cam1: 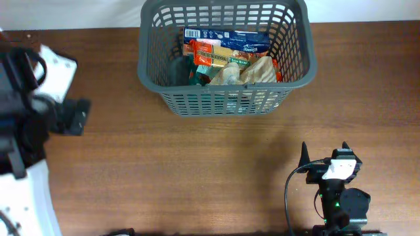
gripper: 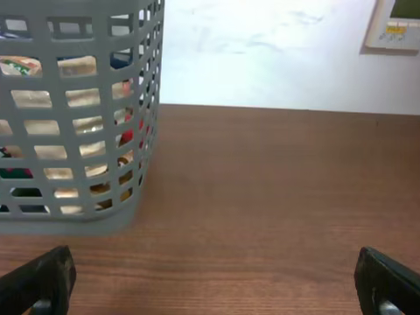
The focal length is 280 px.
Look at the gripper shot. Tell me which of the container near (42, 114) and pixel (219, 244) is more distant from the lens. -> Farther: pixel (219, 244)
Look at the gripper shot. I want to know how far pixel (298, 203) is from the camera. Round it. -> I'd estimate 37 cm.
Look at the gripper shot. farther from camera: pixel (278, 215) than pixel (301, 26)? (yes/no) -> no
